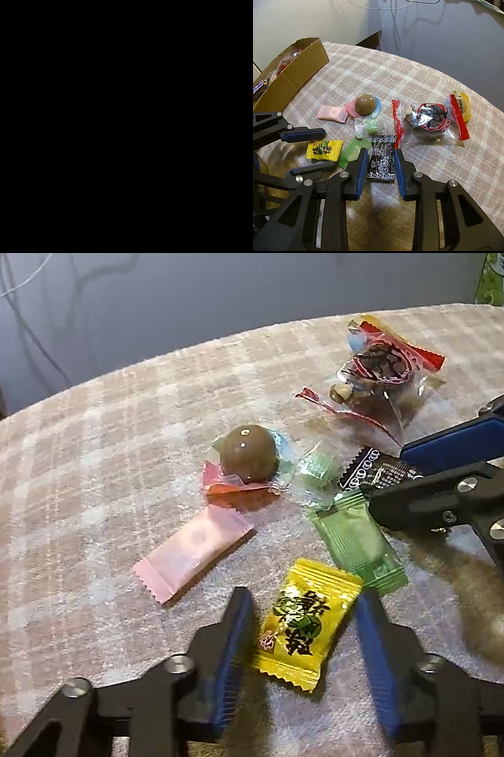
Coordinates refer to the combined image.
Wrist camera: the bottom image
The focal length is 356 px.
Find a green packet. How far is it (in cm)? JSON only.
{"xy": [358, 542], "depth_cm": 12.9}
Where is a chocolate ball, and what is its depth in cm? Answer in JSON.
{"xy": [249, 453], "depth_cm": 14.2}
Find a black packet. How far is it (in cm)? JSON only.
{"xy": [373, 470], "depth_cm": 14.8}
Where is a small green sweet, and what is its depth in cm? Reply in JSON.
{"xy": [315, 467], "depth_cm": 14.6}
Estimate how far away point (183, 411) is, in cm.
17.3
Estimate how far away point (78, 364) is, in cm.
50.1
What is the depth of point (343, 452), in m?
0.157
